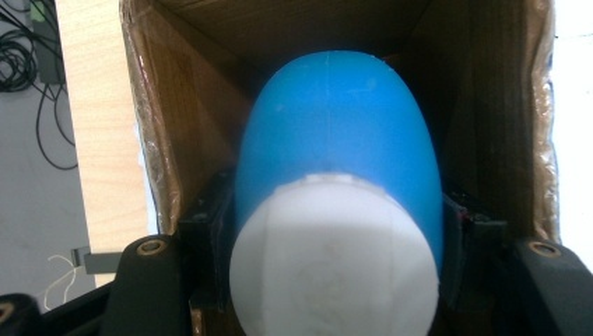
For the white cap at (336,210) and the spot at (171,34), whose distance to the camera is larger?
The spot at (171,34), by depth.
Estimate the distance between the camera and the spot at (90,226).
It's 31.1 cm away.
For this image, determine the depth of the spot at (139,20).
Its depth is about 7.2 cm.
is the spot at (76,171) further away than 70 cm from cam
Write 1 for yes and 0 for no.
1
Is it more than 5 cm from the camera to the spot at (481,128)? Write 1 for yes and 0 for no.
1
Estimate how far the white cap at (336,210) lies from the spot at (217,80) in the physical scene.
7.2 cm
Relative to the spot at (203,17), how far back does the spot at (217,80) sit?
2.2 cm farther.
